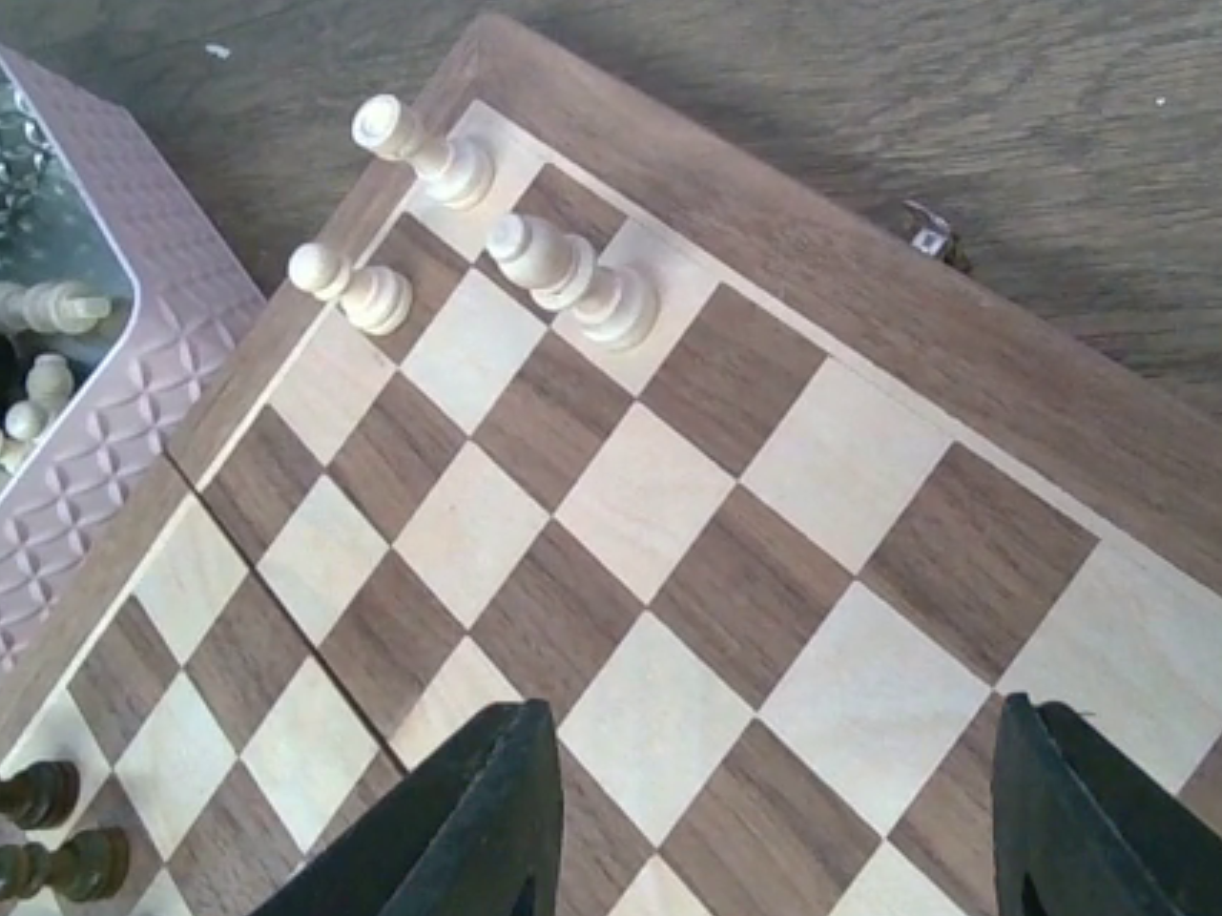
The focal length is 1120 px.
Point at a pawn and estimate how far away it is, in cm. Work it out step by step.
Position in the image: (370, 296)
Edge pixels: (291, 257), (406, 315)
Size in pixels = sqrt((406 - 291)^2 + (315 - 257)^2) = 129 px
True size ≈ 2.9 cm
Depth = focal length * true size / size in pixels = 1120 * 2.9 / 129 = 25.2 cm
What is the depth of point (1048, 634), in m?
0.180
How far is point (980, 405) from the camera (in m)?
0.197
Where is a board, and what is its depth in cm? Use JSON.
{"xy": [776, 542], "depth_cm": 20.6}
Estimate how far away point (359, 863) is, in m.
0.064
